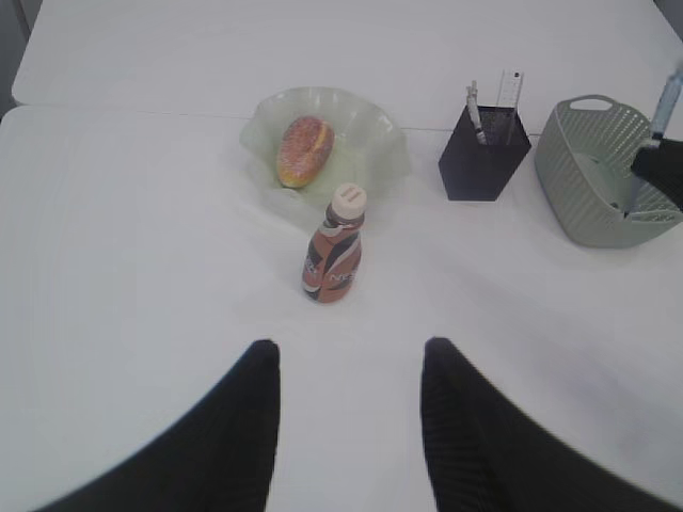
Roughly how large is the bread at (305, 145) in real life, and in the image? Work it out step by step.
Physical size ≈ 9.8 cm
Opposite edges: (286, 186), (319, 119)
Size in pixels = √((319 - 286)² + (186 - 119)²) = 75 px
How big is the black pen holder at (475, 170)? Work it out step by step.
Physical size ≈ 12.8 cm
Opposite edges: (462, 199), (506, 109)
Size in pixels = √((506 - 462)² + (199 - 109)²) = 100 px
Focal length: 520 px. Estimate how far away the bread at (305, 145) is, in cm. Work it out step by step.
Depth = focal length × physical size / size in pixels = 520 × 9.8 / 75 = 67.9 cm
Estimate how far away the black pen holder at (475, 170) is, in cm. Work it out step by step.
Depth = focal length × physical size / size in pixels = 520 × 12.8 / 100 = 66.6 cm
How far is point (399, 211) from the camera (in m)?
0.69
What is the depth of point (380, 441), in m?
0.52
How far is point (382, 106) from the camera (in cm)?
80.8
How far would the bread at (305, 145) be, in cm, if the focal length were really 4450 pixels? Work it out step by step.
Depth = focal length × physical size / size in pixels = 4450 × 9.8 / 75 = 581.5 cm
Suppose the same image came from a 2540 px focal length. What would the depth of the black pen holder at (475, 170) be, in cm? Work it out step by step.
Depth = focal length × physical size / size in pixels = 2540 × 12.8 / 100 = 325.1 cm
